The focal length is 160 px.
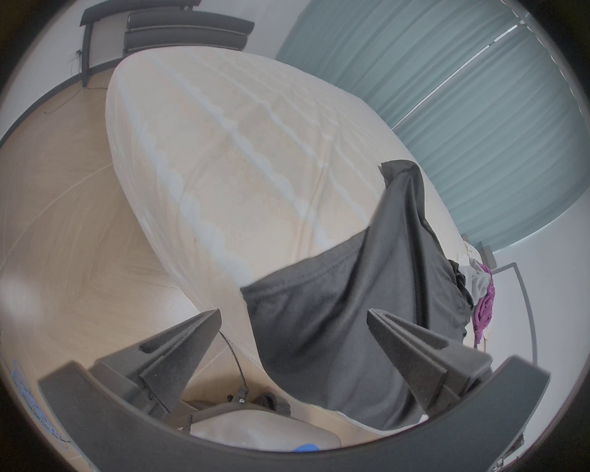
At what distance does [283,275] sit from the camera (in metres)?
0.102

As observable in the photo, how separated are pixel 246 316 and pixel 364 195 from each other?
0.202 meters

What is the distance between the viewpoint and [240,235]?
0.352 feet

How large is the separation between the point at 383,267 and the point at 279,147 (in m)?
0.168

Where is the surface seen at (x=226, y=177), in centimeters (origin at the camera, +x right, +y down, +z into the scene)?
(-5.4, -4.7, 11.6)

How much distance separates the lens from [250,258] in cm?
10.5

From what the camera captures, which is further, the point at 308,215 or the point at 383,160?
the point at 383,160

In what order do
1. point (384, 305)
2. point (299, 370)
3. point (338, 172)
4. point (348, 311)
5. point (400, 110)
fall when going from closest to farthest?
point (299, 370) < point (348, 311) < point (384, 305) < point (338, 172) < point (400, 110)

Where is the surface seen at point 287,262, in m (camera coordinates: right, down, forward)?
(-0.005, 0.019, 0.114)

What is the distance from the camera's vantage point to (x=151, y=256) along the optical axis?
1.156 ft

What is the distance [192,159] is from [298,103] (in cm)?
23.6

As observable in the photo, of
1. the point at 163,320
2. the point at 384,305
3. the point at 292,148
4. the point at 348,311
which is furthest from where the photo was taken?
the point at 163,320

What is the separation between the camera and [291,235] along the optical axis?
123 mm

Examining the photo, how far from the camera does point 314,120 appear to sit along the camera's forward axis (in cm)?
23.1

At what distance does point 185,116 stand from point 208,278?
0.160m

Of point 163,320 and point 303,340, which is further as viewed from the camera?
point 163,320

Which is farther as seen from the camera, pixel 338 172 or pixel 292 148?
pixel 338 172

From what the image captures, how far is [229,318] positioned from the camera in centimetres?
12.0

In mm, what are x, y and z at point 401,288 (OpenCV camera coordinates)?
(126, 62, 161)

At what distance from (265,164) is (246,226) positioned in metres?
0.066

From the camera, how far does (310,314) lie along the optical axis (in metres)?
0.099

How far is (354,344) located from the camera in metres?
0.106

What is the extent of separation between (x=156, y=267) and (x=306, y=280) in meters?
0.469
